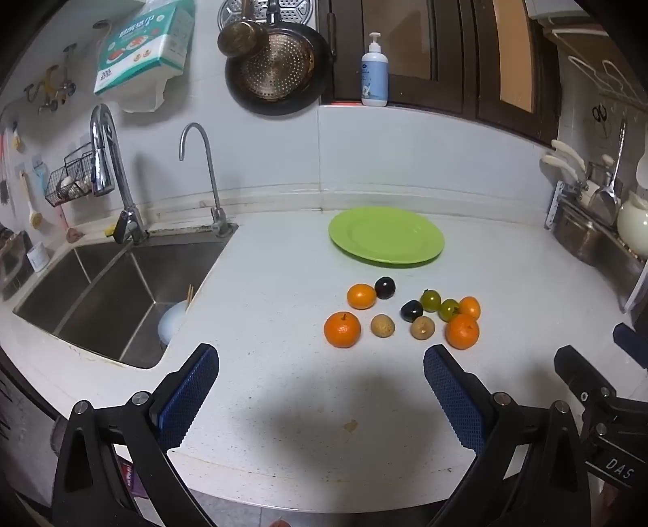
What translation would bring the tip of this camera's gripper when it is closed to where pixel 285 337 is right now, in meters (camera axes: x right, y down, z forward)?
(-0.041, 0.037, 0.148)

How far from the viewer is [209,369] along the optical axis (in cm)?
9.2

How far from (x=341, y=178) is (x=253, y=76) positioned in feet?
1.004

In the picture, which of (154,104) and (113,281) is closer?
(154,104)

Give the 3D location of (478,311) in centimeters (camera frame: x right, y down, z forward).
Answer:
(20.0, 4.6, 26.8)

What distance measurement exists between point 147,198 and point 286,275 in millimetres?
533

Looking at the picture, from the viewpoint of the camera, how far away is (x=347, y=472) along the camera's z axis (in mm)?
156

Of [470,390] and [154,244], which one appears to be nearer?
[470,390]

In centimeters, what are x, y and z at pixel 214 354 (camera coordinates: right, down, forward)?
(-4.7, 3.5, 9.8)

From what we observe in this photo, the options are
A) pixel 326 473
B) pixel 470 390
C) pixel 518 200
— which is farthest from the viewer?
pixel 518 200

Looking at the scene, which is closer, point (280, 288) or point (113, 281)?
point (280, 288)

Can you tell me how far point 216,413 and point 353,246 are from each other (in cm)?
32.0

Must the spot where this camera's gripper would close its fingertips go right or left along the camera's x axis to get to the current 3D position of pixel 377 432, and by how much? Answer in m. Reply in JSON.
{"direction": "right", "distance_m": 0.050}

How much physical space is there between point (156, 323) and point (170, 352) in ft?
1.315

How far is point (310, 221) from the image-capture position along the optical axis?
1.716 ft

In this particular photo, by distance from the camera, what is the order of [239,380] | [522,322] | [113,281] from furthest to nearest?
[113,281] → [522,322] → [239,380]

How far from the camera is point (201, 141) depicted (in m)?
0.478

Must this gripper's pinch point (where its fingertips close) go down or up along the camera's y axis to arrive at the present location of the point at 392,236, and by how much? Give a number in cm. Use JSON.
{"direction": "up", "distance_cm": 10.9}

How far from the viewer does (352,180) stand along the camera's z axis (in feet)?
1.767

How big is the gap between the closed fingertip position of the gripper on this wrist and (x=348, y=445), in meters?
0.123

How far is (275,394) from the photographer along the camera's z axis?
0.721 feet

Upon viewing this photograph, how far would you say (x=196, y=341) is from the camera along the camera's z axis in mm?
271

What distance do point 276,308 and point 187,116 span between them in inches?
19.84

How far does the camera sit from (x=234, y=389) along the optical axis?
222 mm

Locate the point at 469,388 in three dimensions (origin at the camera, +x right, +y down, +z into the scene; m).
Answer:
(0.052, 0.039, 0.069)

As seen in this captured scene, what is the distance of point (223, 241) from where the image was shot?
48.8 cm

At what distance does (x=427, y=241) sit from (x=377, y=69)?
1.242 feet
